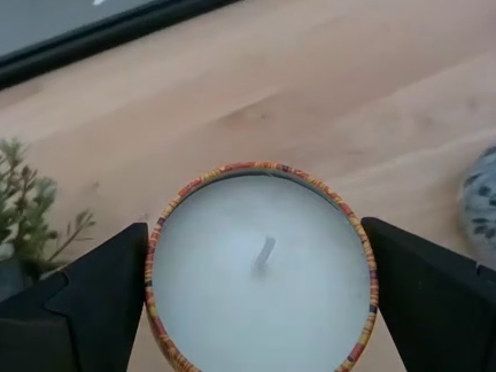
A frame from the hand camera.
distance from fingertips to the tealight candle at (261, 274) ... 17mm.
